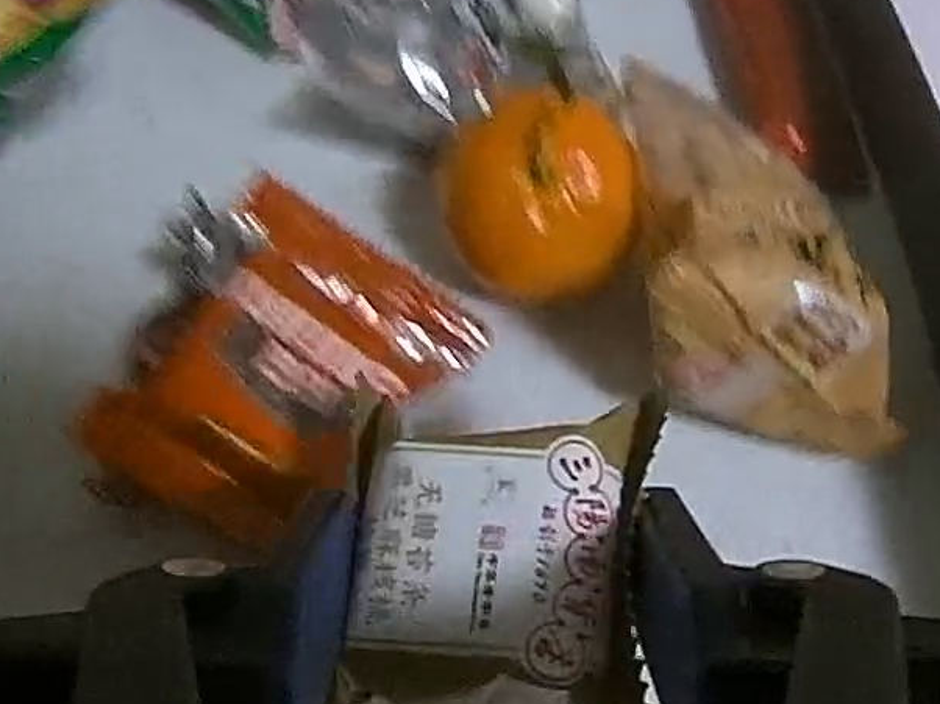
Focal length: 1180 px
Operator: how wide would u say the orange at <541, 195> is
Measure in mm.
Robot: approx. 41 mm
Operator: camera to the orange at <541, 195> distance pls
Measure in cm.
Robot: approx. 23.4 cm
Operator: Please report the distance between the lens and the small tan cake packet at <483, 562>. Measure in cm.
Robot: approx. 13.5 cm
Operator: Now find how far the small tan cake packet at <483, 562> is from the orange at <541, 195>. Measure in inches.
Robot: approx. 4.3 in
